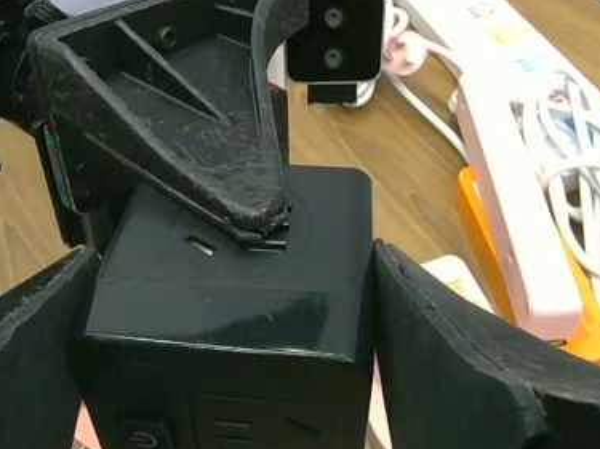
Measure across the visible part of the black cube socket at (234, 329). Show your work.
Actual size ~ 5.5 cm
Edges: (90, 315), (371, 344)
Size in pixels = sqrt((371 - 90)**2 + (344 - 315)**2) = 282 px
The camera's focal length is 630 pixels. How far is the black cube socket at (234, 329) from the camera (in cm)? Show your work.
Depth = focal length * actual size / size in pixels = 630 * 5.5 / 282 = 12.3 cm
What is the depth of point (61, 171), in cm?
19.7
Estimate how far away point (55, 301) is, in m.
0.12
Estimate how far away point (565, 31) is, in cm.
60.4
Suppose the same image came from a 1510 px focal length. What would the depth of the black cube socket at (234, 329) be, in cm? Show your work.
Depth = focal length * actual size / size in pixels = 1510 * 5.5 / 282 = 29.5 cm
